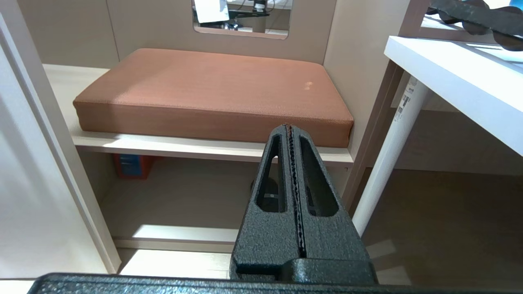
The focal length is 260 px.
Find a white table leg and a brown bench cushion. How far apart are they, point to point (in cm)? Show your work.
White table leg: pixel (416, 90), depth: about 45.2 cm
Brown bench cushion: pixel (175, 93), depth: about 65.8 cm
Gap across the image: about 49.0 cm
Depth gap = 65.8 - 45.2 = 20.6 cm
Straight-line distance = sqrt(gap across the image^2 + depth gap^2) = sqrt(49.0^2 + 20.6^2) = 53.2 cm
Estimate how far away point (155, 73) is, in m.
0.742
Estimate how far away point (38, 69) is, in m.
0.456
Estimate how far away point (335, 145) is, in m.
0.675
